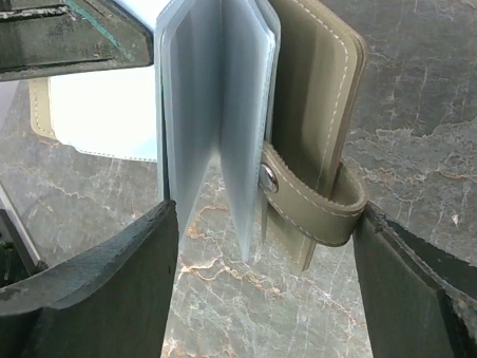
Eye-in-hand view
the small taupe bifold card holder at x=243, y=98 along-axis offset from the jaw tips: 0.019 m
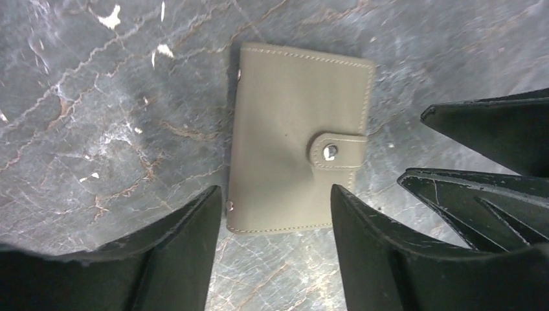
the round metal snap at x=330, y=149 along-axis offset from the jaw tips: 0.023 m
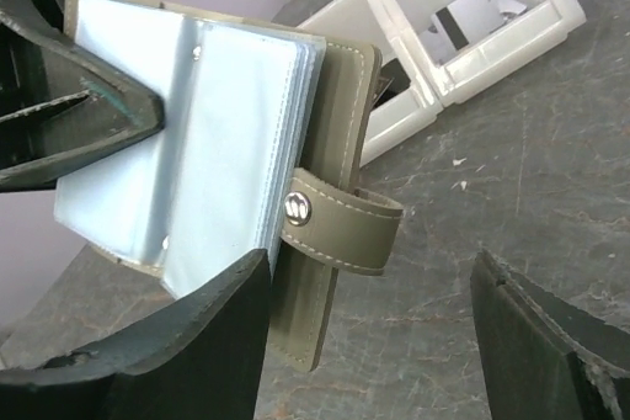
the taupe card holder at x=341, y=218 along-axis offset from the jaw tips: 0.008 m
